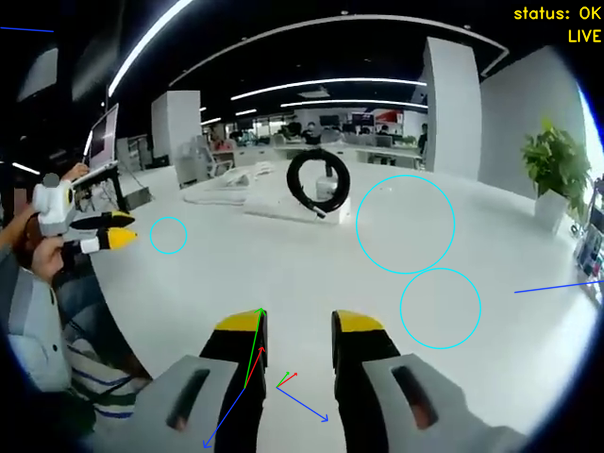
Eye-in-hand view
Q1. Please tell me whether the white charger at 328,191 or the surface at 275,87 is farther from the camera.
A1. the surface at 275,87

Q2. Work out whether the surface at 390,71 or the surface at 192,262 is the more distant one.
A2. the surface at 390,71

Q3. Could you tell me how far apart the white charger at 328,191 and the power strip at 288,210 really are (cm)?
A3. 8.6 cm

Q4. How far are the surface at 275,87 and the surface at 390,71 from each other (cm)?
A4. 275.3 cm

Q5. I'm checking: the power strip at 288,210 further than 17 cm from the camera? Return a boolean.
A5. true

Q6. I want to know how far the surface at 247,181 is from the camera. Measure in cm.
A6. 61.8 cm

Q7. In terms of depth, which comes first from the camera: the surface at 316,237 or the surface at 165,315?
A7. the surface at 165,315

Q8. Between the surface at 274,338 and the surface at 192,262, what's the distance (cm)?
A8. 17.0 cm

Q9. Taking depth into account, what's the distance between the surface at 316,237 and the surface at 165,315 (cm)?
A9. 23.3 cm

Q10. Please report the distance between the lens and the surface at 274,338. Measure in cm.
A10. 14.6 cm

